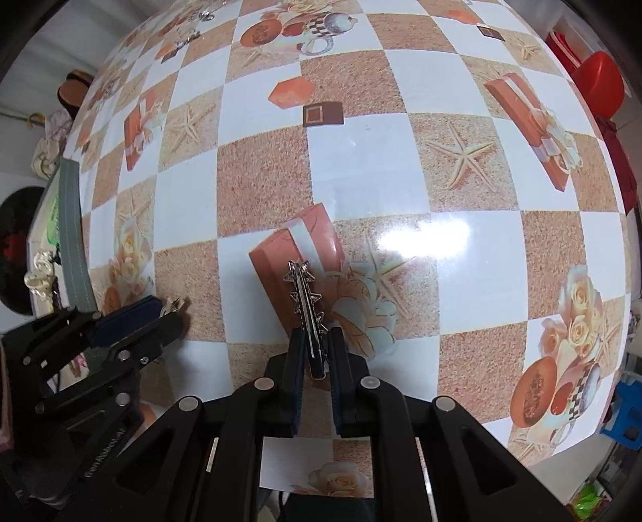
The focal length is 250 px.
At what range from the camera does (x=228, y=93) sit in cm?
14.8

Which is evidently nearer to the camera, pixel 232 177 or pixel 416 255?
pixel 416 255

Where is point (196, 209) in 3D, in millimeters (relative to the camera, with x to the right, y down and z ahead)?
(-81, -45, 152)

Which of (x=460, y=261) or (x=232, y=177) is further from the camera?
(x=232, y=177)

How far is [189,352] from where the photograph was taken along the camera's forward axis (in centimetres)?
15.5

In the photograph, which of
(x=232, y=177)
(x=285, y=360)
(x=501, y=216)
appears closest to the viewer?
(x=285, y=360)

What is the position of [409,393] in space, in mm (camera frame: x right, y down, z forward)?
(55, 69, 124)

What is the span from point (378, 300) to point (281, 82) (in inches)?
6.44

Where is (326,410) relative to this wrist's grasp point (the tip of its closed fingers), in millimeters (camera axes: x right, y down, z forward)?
(6, 46, 5)

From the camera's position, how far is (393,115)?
124mm

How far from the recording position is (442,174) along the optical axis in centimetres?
11.9

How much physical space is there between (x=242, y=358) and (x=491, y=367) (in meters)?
0.155

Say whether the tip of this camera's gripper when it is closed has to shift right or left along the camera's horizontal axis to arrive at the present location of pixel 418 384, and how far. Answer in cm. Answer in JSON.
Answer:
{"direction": "right", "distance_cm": 5.8}

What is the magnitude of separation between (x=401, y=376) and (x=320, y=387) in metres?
0.047

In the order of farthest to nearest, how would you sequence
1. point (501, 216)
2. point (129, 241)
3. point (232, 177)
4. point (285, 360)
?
1. point (129, 241)
2. point (232, 177)
3. point (501, 216)
4. point (285, 360)

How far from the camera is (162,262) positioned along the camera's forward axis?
0.160 m

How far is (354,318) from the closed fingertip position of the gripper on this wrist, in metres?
0.024

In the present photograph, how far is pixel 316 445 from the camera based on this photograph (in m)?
0.135

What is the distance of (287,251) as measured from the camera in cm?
13.8

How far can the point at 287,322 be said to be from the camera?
0.139 metres

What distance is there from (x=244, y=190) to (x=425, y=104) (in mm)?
130

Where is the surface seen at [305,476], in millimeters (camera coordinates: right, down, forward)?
(-6, 149, 137)

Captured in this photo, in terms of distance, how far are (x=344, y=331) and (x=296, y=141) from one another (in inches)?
4.57

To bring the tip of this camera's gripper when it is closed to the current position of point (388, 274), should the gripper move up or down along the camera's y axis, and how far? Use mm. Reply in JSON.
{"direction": "up", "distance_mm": 37}

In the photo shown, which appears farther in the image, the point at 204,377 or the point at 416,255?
the point at 204,377

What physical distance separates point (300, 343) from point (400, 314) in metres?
0.058

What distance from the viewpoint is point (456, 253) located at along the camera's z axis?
118 mm
